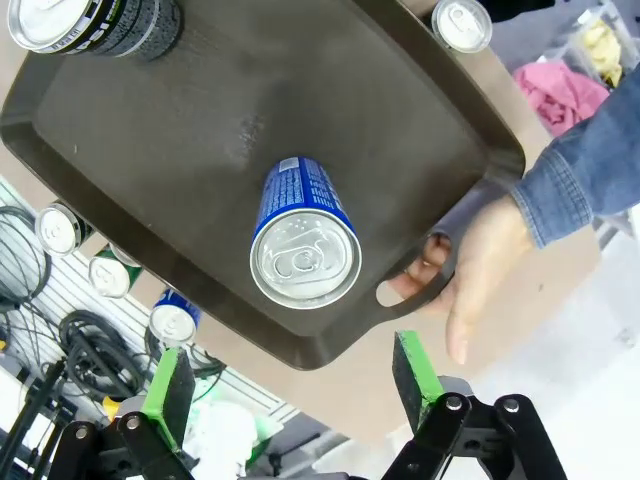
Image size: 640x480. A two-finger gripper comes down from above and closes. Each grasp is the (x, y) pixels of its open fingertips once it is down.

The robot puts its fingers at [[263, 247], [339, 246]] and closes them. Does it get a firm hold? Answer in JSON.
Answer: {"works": false, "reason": "too_narrow"}

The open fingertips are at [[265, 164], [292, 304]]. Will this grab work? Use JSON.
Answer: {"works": true}

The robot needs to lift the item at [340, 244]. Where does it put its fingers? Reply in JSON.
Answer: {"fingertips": [[234, 245], [368, 227]]}

